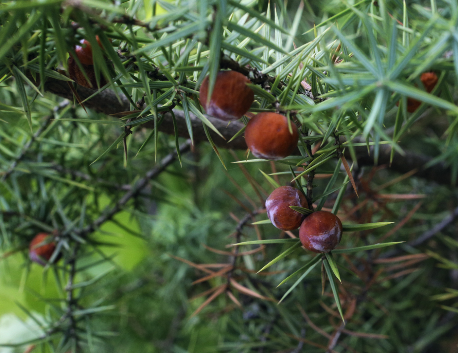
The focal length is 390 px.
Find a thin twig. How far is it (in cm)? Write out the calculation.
Location: (135, 189)
Opposite edges: (79, 234), (190, 140)
Apparent size = √((190 − 79)² + (234 − 140)²) = 145 px
Actual size ≈ 3.8 cm
Distance = focal length × actual size / apparent size = 390 × 3.8 / 145 = 10.2 cm
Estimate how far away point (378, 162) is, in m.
0.10
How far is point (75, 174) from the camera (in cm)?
10.5
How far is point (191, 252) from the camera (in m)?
0.13
